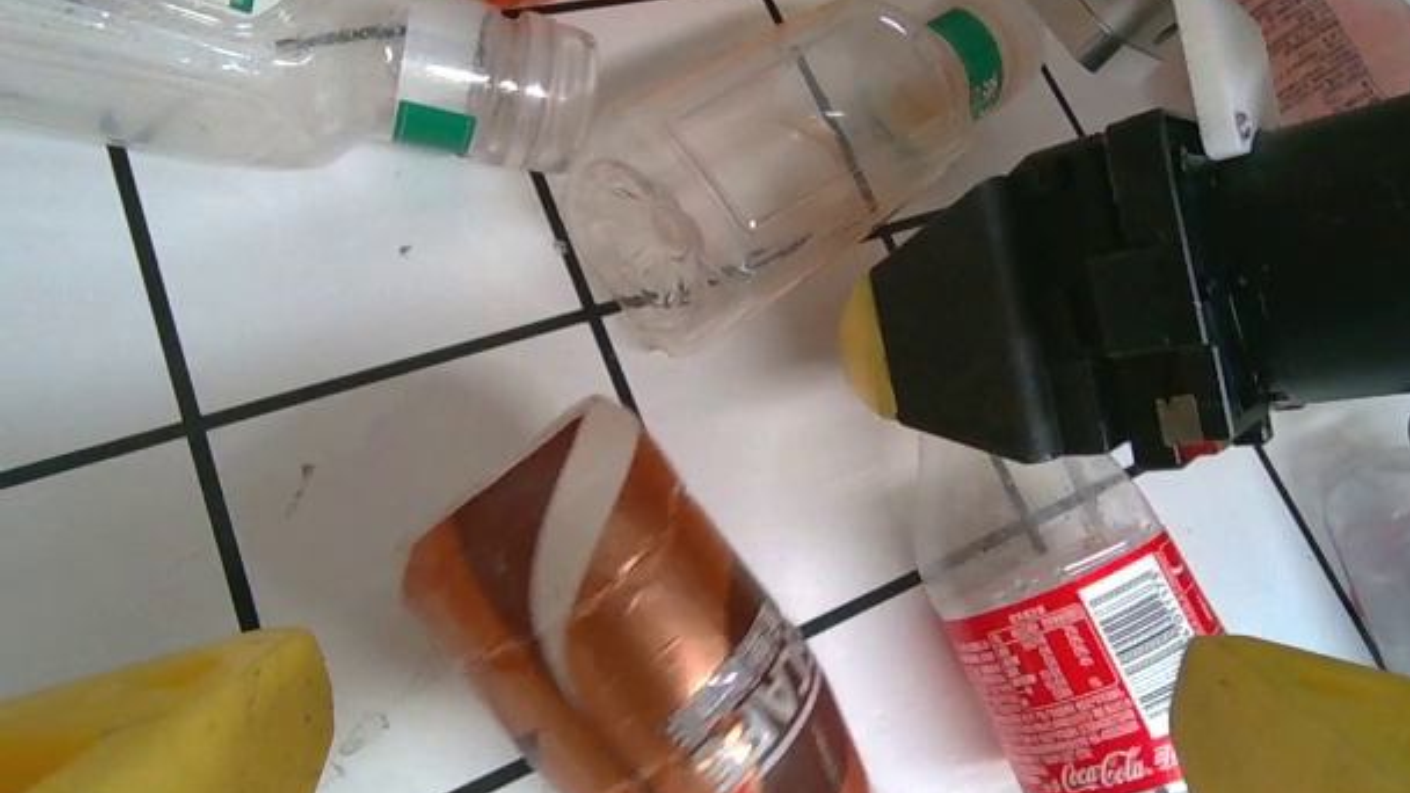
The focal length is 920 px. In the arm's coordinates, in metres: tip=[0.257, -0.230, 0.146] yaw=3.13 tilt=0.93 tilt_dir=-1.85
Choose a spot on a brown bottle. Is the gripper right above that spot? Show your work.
Brown bottle: at (650, 687)
Going straight down, the gripper lands at: (607, 707)
Gap right in the picture: about 0.007 m
Gap up in the picture: about 0.003 m
Picture right, in the arm's axes = (cos(yaw), sin(yaw)) = (cos(3.13), sin(3.13)) = (-1.000, 0.012)
Picture up, in the arm's axes = (-sin(yaw), cos(yaw)) = (-0.012, -1.000)
Move = gap right * picture right + gap up * picture up = 0.007 * (-1.000, 0.012) + 0.003 * (-0.012, -1.000) = (-0.007, -0.003) m
Goal = tip + move = (0.257, -0.230) + (-0.007, -0.003) = (0.250, -0.233) m
Length of the move = sqrt((-0.007)^2 + (-0.003)^2) = 0.008 m
Lined up (within 0.02 m)? 0.008 < 0.02, so yes
